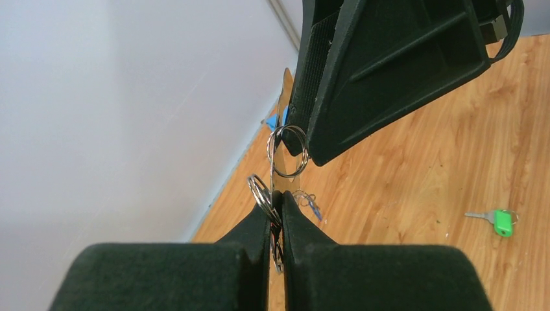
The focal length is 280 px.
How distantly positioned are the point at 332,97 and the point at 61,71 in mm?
632

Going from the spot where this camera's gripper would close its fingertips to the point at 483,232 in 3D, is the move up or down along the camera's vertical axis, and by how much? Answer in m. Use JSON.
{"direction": "down", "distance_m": 0.097}

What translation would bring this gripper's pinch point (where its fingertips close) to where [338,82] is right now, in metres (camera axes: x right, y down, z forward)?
(0.024, -0.048, -0.039)

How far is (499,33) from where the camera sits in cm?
11.4

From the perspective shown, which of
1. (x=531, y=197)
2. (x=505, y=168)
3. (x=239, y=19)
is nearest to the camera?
(x=531, y=197)

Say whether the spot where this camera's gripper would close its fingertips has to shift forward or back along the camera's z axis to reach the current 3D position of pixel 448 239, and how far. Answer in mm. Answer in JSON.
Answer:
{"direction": "forward", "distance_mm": 298}

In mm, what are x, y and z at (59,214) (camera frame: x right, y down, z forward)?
(-446, 115, 561)

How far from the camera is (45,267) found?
0.55 metres

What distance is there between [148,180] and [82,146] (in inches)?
6.32

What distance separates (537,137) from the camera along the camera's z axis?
0.47m

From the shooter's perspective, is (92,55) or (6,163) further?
(92,55)

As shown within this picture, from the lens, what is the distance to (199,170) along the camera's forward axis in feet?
2.57

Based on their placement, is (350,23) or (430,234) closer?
(350,23)

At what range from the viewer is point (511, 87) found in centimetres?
54.3

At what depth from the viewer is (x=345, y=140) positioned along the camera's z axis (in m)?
0.12

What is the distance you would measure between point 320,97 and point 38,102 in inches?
24.61

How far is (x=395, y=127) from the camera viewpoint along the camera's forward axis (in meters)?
0.63

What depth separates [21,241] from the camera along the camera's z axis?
52.4 centimetres

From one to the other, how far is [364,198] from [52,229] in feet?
2.07

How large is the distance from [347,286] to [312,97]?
0.371ft

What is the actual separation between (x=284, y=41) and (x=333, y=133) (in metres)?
0.93

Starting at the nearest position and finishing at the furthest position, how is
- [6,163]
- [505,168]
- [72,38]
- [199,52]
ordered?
[505,168] < [6,163] < [72,38] < [199,52]

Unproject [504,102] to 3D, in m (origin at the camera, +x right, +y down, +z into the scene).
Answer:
(0.432, -0.107, 0.532)

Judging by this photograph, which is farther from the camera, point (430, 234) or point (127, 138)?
point (127, 138)

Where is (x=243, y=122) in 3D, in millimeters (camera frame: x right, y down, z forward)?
(-114, -113, 876)

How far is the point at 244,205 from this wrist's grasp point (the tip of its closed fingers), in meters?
0.60

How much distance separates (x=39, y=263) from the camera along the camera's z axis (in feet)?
1.79
